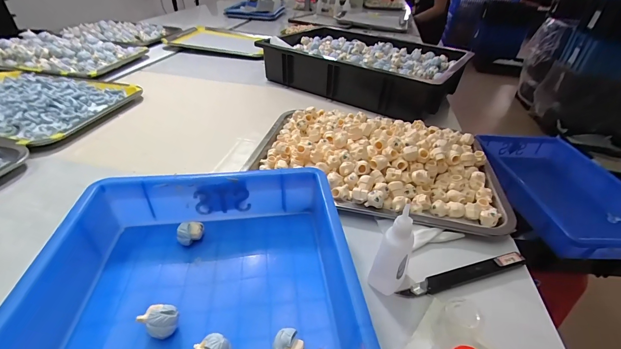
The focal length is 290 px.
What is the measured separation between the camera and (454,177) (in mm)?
393

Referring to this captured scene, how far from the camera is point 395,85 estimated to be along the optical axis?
1.844 feet

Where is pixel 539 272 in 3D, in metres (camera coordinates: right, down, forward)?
(0.487, 0.210, 0.616)

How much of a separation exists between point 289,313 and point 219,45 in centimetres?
107.6

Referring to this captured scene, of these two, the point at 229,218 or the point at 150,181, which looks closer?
the point at 150,181

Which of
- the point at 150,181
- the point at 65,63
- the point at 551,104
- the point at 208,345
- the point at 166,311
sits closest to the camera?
the point at 208,345

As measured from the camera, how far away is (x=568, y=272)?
0.611 m

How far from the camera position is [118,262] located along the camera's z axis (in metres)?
0.290

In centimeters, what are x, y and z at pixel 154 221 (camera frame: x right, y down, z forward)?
(-18.1, 5.4, 33.5)

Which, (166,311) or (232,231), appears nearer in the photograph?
(166,311)

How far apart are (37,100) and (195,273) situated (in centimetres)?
50.3

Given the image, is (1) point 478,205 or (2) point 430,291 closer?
(2) point 430,291

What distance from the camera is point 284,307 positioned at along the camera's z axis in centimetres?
26.2

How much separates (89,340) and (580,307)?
0.841 metres

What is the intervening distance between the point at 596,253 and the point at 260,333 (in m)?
0.597

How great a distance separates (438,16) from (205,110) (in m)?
2.226

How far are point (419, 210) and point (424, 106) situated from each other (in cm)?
31.4

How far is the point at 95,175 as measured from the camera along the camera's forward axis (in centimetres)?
40.9

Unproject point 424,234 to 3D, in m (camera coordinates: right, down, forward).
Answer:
(0.132, 0.070, 0.333)

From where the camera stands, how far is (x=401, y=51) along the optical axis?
2.510 feet

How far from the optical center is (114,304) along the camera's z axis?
25.6 cm

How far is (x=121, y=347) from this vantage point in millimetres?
231

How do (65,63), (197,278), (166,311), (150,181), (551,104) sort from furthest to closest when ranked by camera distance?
(551,104) → (65,63) → (150,181) → (197,278) → (166,311)
